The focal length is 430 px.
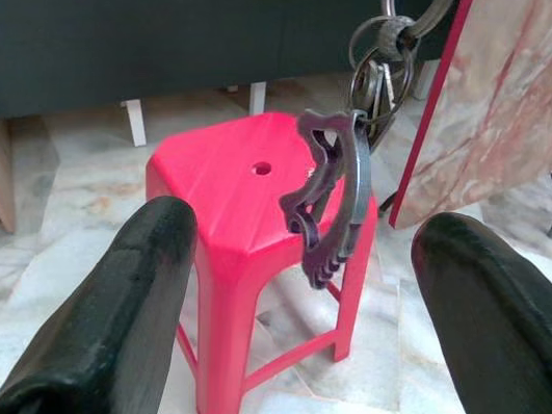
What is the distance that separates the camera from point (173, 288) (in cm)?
8.4

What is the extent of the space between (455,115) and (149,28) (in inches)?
28.90

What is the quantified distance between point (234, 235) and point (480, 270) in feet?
1.469

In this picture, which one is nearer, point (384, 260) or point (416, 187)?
point (416, 187)

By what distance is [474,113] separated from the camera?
712 millimetres

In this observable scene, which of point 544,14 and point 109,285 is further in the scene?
point 544,14

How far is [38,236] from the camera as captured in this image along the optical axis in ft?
3.442

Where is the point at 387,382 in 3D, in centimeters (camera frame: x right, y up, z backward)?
(23.1, -36.5, -86.7)

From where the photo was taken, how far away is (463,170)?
81.8 centimetres

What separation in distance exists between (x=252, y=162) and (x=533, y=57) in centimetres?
49.6

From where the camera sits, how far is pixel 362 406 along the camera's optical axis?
0.826 metres

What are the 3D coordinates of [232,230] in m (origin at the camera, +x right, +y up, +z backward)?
(-0.054, -0.030, -0.521)

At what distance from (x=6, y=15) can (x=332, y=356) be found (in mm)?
988

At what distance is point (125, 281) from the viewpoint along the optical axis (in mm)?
65

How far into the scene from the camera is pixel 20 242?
1.028 metres

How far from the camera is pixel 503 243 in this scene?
0.266 ft

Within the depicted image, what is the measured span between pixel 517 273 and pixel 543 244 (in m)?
1.367

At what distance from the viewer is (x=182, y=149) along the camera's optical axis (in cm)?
63.4

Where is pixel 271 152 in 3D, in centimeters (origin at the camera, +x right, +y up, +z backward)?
(-0.6, 8.3, -64.6)

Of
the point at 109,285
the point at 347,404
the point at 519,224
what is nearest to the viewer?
the point at 109,285

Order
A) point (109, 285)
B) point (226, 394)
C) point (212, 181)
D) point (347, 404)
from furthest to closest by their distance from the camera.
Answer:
1. point (347, 404)
2. point (226, 394)
3. point (212, 181)
4. point (109, 285)

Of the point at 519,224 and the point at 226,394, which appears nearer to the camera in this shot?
the point at 226,394
